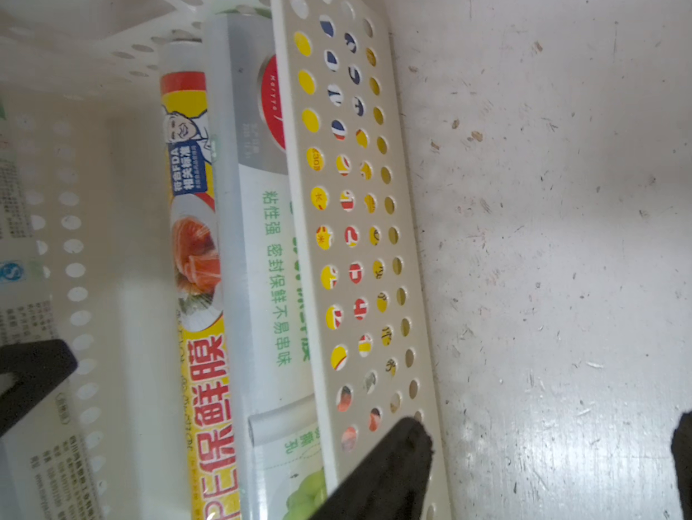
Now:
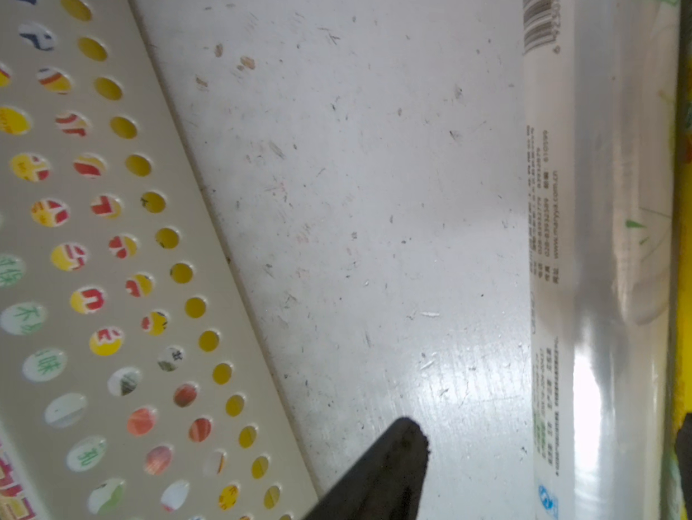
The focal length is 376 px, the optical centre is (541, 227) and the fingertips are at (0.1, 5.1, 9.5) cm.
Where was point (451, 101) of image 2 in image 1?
[645, 186]
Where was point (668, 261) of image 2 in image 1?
out of view
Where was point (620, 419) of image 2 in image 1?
out of view
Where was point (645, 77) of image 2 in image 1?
out of view
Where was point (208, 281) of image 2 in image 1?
[413, 306]
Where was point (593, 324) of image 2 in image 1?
out of view
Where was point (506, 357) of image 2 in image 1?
[661, 417]
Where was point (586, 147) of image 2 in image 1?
out of view
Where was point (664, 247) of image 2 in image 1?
out of view
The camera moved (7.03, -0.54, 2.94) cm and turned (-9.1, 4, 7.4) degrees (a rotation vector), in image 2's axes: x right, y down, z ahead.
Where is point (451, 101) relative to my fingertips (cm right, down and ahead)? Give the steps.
Match in image 1: (645, 186)
Lens distortion: small
Without the rotation = (645, 186) rotated by (9.1, -4, -7.4) degrees = (610, 114)
Disparity in x = 610 - 451 = 159 px
Pixels from centre = 610 - 541 = 69 px
Depth = (focal length · move right - pixels from centre · move ahead) / disparity = (376 · 7.03 - 69 · 2.94) / 159 = (2643.28 - 202.86) / 159 = 2440.42 / 159 = 15.3 cm
Right of the camera ≈ -3.7 cm
Down from the camera ≈ -4.8 cm
From the fingertips = (right, down, depth) - fingertips = (-3.7, -4.8, 15.3) - (0.1, 5.1, 9.5) = (-3.8, -9.9, 5.8) cm
Would the fingertips close on that exact spot? no
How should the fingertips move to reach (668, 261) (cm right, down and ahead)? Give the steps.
Match in image 1: out of view, so can't triangulate
Depth ≈ 11.9 cm
Right of the camera = (x - centre x) · depth / focal length = (668 - 541) · 11.9 / 376 = 4.0 cm
Down from the camera = (y - centre y) · depth / focal length = (261 - 227) · 11.9 / 376 = 1.1 cm
From the fingertips = (right, down, depth) - fingertips = (4.0, 1.1, 11.9) - (0.1, 5.1, 9.5) = (3.9, -4.0, 2.4) cm
Would the fingertips close on that exact spot? no
